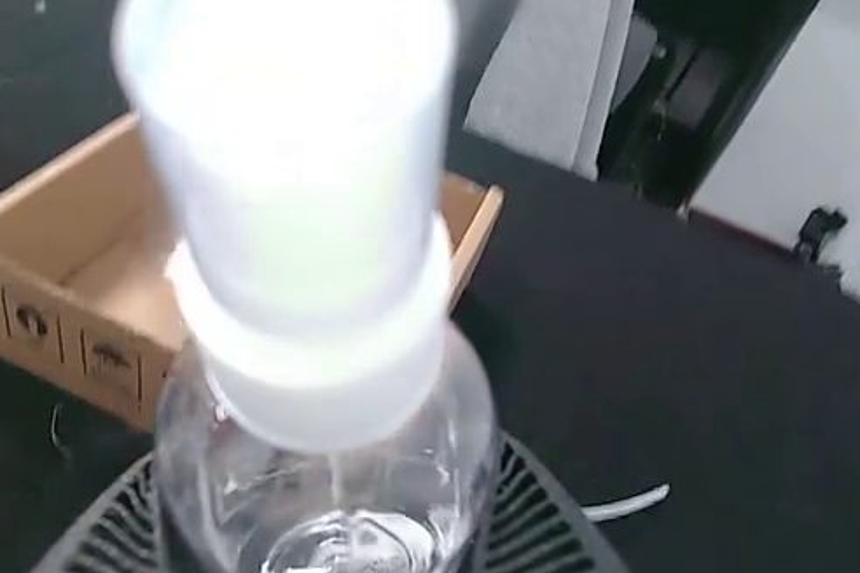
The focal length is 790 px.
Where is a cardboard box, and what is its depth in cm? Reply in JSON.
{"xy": [60, 259], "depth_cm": 31.8}
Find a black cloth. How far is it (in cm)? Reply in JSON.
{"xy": [651, 352], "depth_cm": 35.7}
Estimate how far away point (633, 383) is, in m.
0.341
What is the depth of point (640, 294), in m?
0.383
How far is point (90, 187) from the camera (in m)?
0.321
